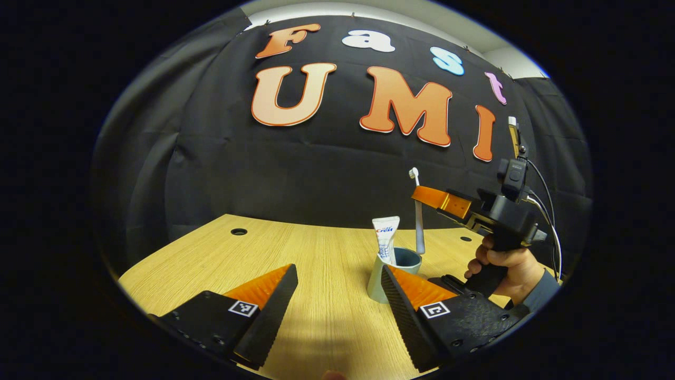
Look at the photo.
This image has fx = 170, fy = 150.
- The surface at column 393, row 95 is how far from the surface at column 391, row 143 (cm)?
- 22.1 cm
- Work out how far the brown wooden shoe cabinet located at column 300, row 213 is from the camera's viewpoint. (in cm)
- Not in view
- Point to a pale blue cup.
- column 375, row 287
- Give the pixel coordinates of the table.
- column 295, row 248
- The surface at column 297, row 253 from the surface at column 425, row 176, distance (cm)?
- 55.4 cm
